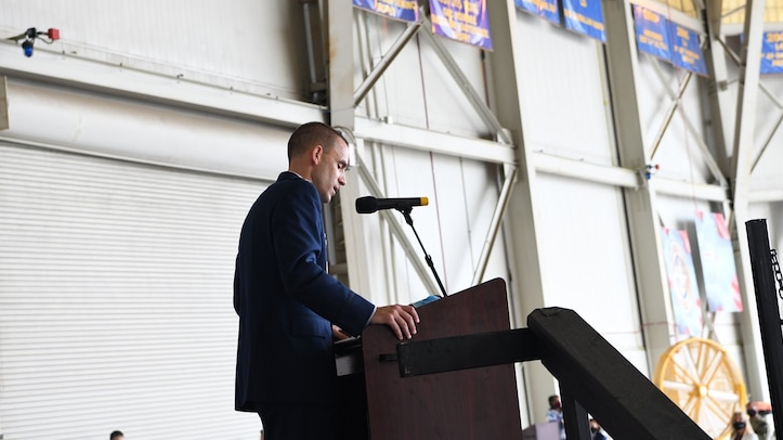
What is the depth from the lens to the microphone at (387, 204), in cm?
365.2
